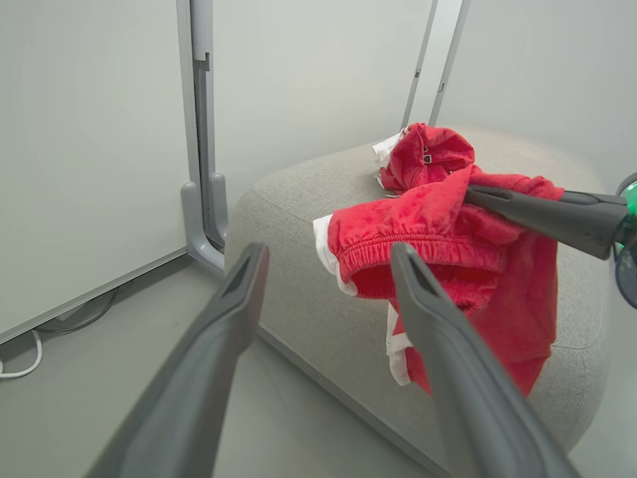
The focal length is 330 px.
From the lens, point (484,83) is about 126 centimeters away.
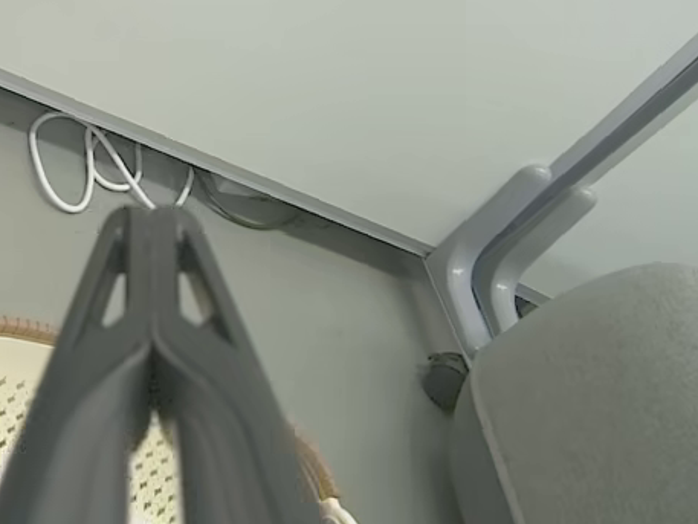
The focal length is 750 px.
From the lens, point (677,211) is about 103 centimeters away.
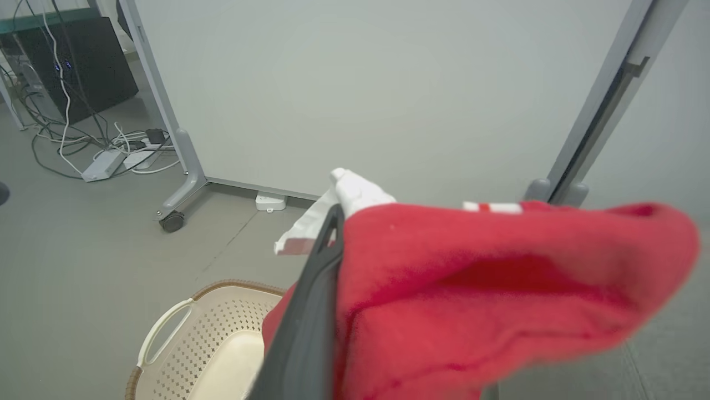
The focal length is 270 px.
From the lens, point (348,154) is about 69 centimeters away.
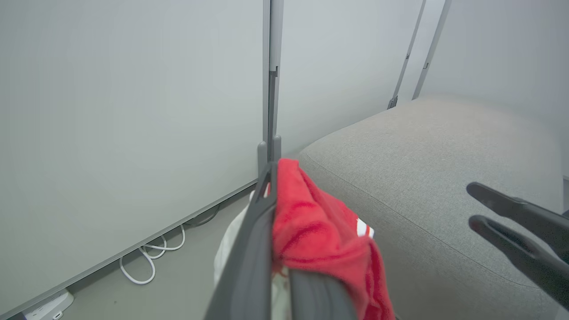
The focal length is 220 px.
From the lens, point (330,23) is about 79 centimeters away.
